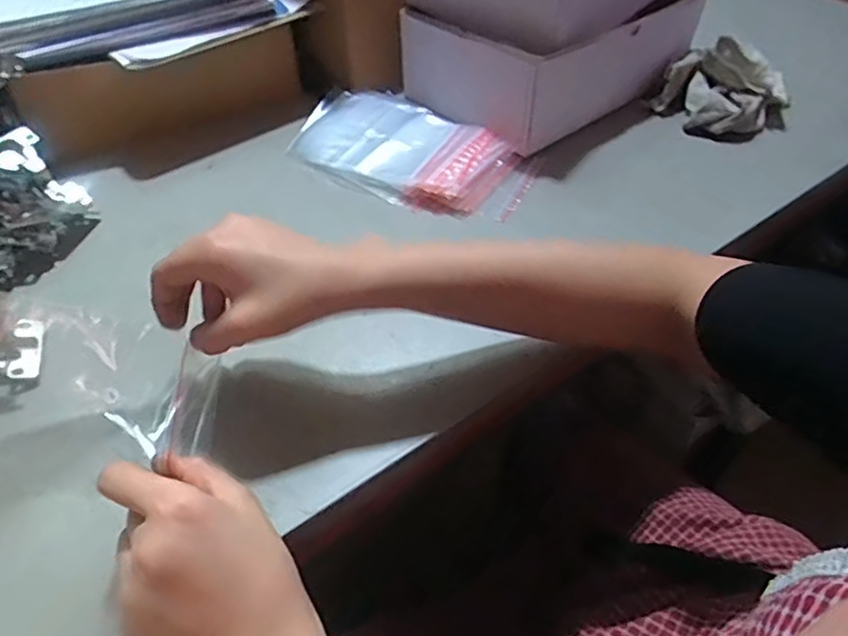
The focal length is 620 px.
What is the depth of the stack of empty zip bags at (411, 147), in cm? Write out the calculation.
Edges: (309, 115), (522, 198)
Actual size ≈ 24.8 cm
Apparent size = sqrt((522 - 309)^2 + (198 - 115)^2) = 229 px
Depth = focal length * actual size / apparent size = 620 * 24.8 / 229 = 67.1 cm
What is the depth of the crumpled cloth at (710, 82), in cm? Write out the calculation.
Edges: (648, 102), (790, 102)
Actual size ≈ 16.6 cm
Apparent size = 790 - 648 = 142 px
Depth = focal length * actual size / apparent size = 620 * 16.6 / 142 = 72.5 cm
